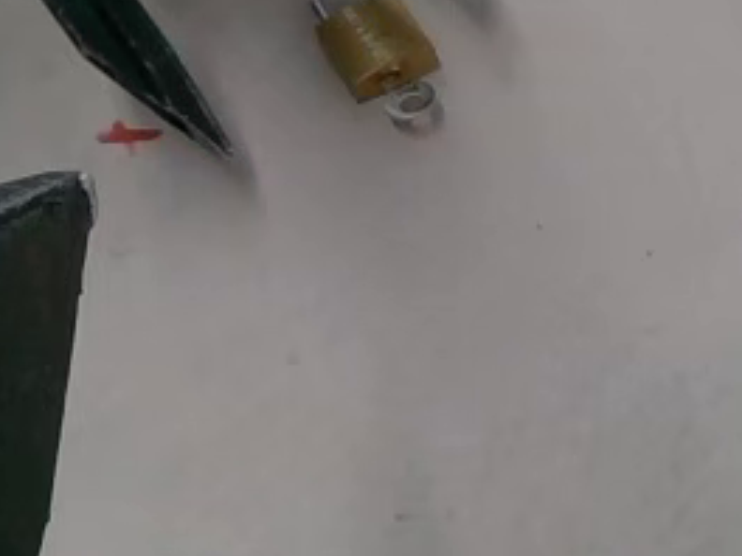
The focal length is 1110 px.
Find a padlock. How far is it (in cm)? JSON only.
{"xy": [372, 49], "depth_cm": 26.9}
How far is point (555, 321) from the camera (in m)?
0.225
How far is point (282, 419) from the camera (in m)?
0.219
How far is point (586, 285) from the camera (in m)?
0.229
